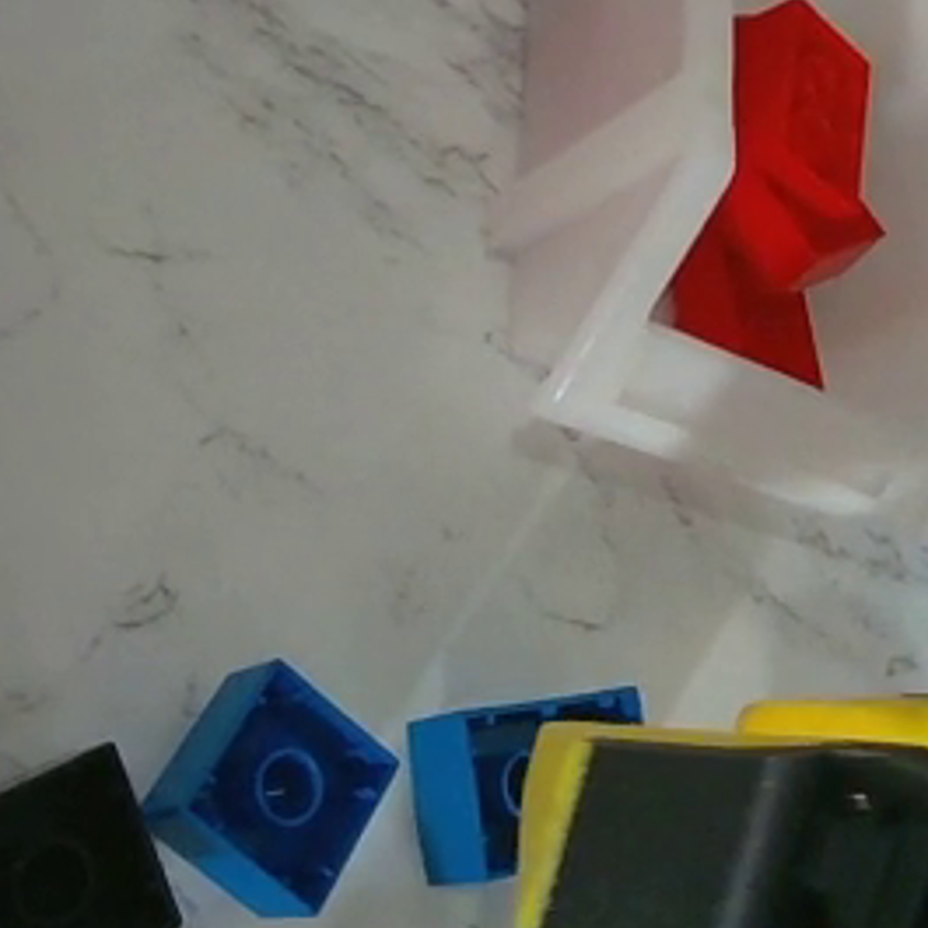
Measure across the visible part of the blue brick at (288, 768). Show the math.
Physical size ≈ 3.5 cm
Edge pixels: (214, 880), (331, 705)
Size in the image = √((331 − 214)² + (880 − 705)²) = 211 px
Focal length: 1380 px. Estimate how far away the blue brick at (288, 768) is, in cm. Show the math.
Depth = focal length × physical size ÷ size in the image = 1380 × 3.5 ÷ 211 = 22.9 cm
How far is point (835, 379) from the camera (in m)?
0.379
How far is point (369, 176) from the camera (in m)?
0.325
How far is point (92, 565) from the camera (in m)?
0.251
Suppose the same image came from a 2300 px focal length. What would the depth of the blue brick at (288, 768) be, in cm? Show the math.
Depth = focal length × physical size ÷ size in the image = 2300 × 3.5 ÷ 211 = 38.2 cm
